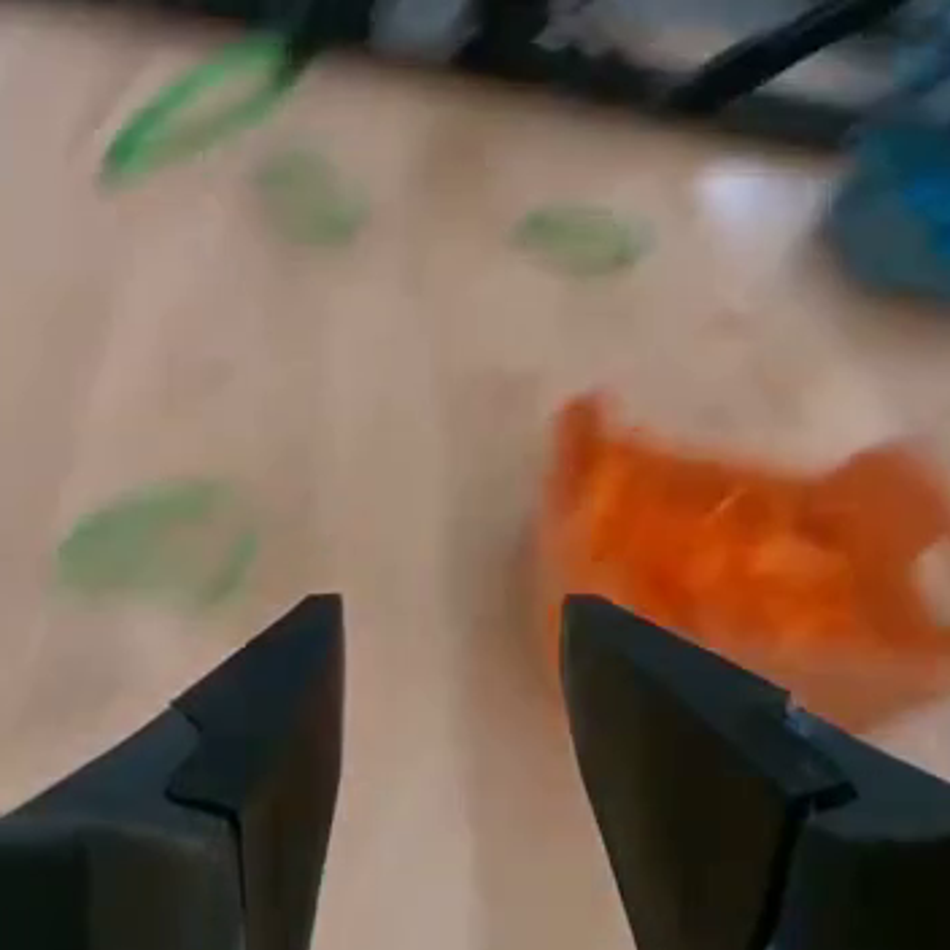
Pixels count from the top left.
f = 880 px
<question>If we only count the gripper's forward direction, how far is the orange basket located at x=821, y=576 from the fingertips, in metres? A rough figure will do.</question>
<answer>about 0.20 metres</answer>
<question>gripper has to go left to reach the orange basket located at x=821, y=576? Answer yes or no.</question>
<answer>no</answer>
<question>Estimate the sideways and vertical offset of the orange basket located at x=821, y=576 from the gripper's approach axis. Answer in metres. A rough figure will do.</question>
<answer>0.15 metres right, then 0.08 metres down</answer>
